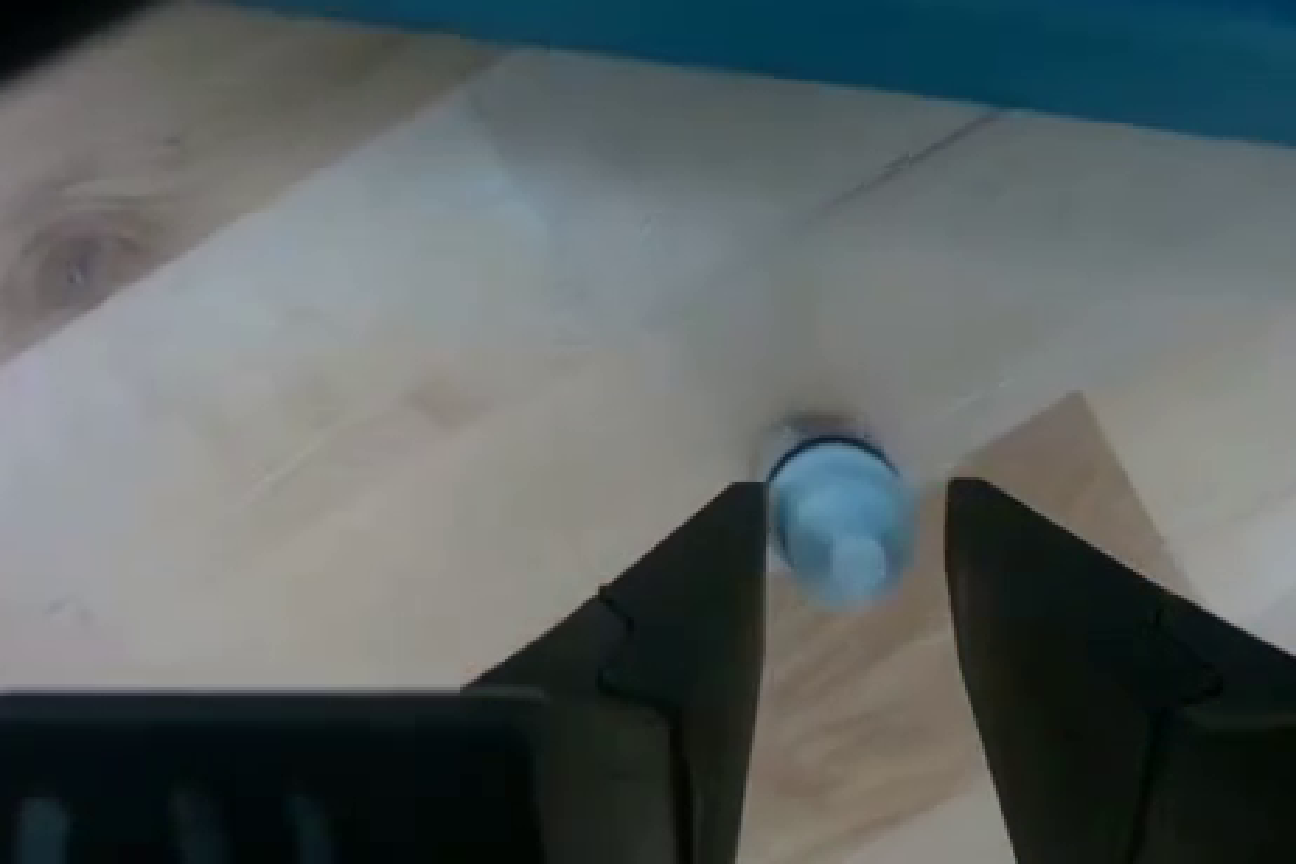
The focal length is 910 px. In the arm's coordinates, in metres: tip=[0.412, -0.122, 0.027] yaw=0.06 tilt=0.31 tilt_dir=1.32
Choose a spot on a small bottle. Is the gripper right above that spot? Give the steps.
Small bottle: at (840, 523)
Going straight down, the gripper lands at: (865, 526)
Error right in the image ≈ -0.004 m
Error up in the image ≈ 0.001 m
Image right, in the arm's axes = (cos(yaw), sin(yaw)) = (cos(0.06), sin(0.06)) = (0.998, 0.060)
Image up, in the arm's axes = (-sin(yaw), cos(yaw)) = (-0.060, 0.998)
Move = error right × image right + error up × image up = -0.004 × (0.998, 0.060) + 0.001 × (-0.060, 0.998) = (-0.004, 0.001) m
New position = tip + move = (0.412, -0.122) + (-0.004, 0.001) = (0.408, -0.121) m
Distance to move = √((-0.004)² + 0.001²) = 0.004 m
Lined up (within 0.02 m)? 0.004 < 0.02, so yes
